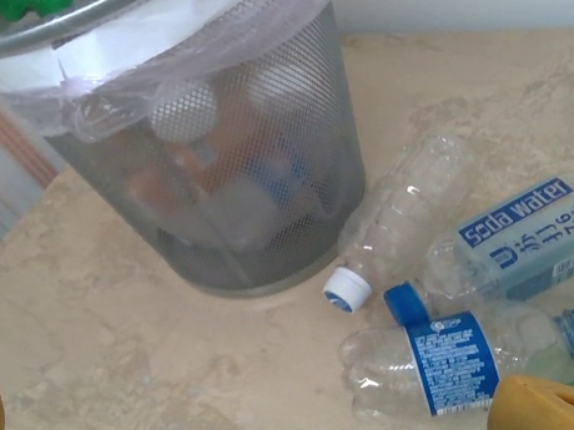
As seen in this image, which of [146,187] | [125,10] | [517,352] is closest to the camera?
[125,10]

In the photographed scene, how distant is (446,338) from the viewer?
29.9 cm

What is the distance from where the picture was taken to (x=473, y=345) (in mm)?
291

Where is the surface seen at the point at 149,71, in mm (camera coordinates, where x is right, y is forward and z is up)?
(-68, 238, 71)

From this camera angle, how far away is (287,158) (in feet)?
1.077

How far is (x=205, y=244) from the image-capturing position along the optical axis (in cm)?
36.7

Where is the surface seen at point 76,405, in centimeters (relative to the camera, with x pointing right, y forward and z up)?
(-18.6, 41.6, -16.9)

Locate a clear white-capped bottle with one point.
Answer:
(394, 224)

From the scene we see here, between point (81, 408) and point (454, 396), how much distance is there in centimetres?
30.9

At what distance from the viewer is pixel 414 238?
0.375 meters

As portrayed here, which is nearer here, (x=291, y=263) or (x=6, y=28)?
(x=6, y=28)

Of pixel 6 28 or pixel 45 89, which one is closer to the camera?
pixel 45 89

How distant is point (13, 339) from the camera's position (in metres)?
0.491

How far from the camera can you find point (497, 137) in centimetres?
46.6

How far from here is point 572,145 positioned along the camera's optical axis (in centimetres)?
43.6

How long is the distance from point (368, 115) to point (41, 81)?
0.372 metres

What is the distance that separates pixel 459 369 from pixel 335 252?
0.524ft

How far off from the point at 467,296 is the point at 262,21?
0.213 meters

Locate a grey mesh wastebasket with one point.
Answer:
(220,162)
